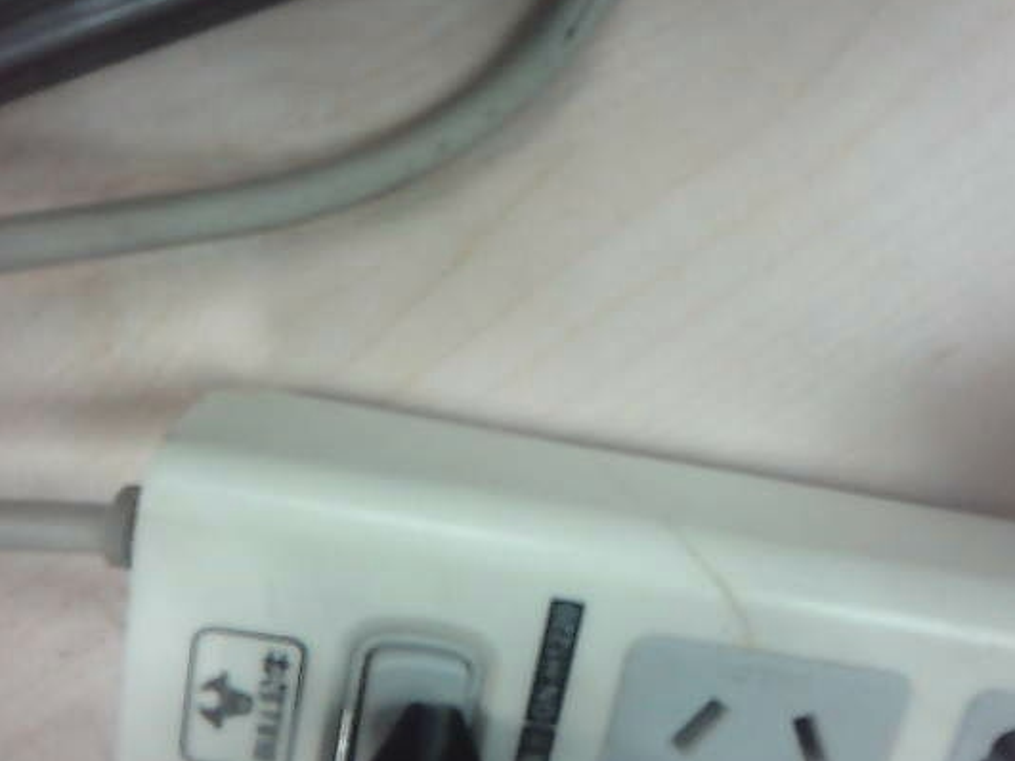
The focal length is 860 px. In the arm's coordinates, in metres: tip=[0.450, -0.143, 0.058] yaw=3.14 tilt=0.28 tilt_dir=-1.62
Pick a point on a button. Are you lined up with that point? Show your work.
Button: at (402, 698)
Going straight down, the gripper lands at: (454, 576)
Offset right in the image ~ -0.003 m
Offset up in the image ~ 0.003 m
Image right, in the arm's axes = (cos(yaw), sin(yaw)) = (cos(3.14), sin(3.14)) = (-1.000, 0.002)
Image up, in the arm's axes = (-sin(yaw), cos(yaw)) = (-0.002, -1.000)
Move = offset right * image right + offset up * image up = -0.003 * (-1.000, 0.002) + 0.003 * (-0.002, -1.000) = (0.003, -0.003) m
Target = tip + move = (0.450, -0.143) + (0.003, -0.003) = (0.453, -0.146) m
Distance to move = sqrt(0.003**2 + (-0.003)**2) = 0.004 m
Lined up (within 0.02 m)? 0.004 < 0.02, so yes
